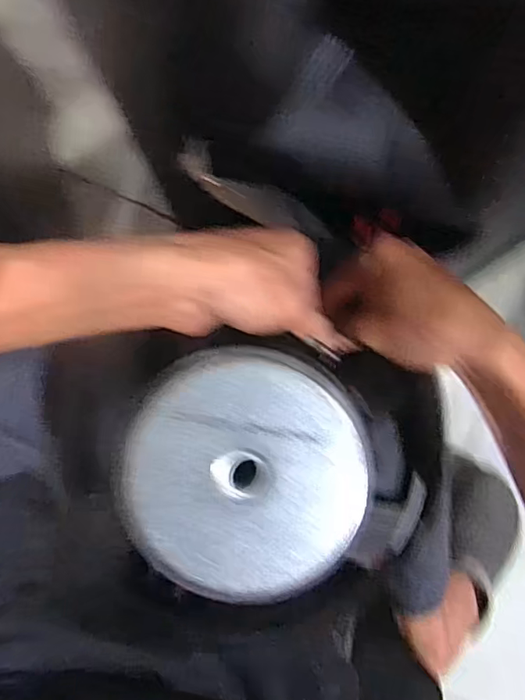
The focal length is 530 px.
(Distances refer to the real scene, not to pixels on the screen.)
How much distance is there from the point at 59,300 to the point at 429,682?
532mm

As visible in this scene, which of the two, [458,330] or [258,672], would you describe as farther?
[258,672]

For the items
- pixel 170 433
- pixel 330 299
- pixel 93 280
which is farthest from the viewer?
pixel 330 299

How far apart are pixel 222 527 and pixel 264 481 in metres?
0.034

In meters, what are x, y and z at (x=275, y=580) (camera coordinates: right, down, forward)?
(0.007, 0.126, 0.290)

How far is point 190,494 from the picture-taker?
0.944 feet

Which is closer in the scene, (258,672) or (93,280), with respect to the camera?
(93,280)

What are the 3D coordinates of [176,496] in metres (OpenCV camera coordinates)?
(-0.047, 0.079, 0.286)

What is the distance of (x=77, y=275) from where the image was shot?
24.2 cm

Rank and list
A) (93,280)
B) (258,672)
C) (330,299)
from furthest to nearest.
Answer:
(258,672) → (330,299) → (93,280)

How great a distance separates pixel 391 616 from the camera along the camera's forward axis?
0.538 metres

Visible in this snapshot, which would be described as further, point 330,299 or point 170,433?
point 330,299

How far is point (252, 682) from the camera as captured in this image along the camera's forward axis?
1.305ft

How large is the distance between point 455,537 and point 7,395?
0.472 meters

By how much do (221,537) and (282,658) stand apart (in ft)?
0.598

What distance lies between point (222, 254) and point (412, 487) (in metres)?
0.235

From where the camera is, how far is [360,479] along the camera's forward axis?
28.8 cm

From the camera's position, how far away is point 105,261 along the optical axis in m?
0.245

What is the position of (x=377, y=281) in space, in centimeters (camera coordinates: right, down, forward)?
(7.1, -4.2, 32.5)

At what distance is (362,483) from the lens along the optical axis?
28.8 centimetres

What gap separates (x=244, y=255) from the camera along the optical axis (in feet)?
0.846

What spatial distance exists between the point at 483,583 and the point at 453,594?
39 mm

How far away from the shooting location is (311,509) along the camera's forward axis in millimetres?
290
